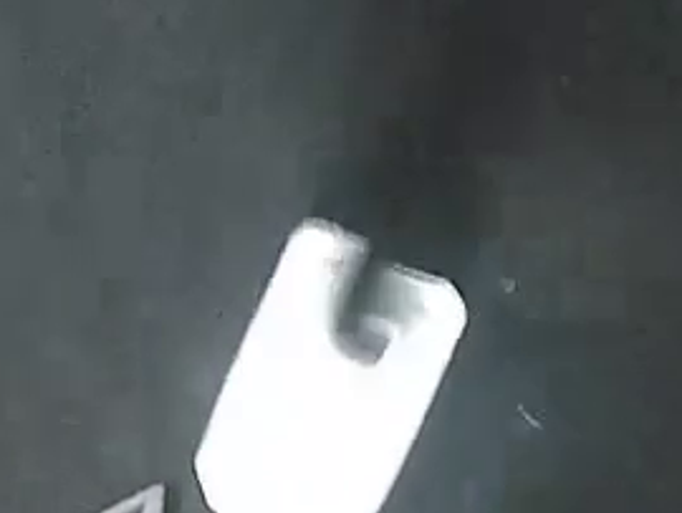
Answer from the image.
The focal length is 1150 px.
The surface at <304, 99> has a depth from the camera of 200 millimetres.
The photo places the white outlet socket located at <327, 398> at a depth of 191 millimetres.
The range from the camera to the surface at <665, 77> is 202 millimetres.
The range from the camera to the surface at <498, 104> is 202 millimetres.
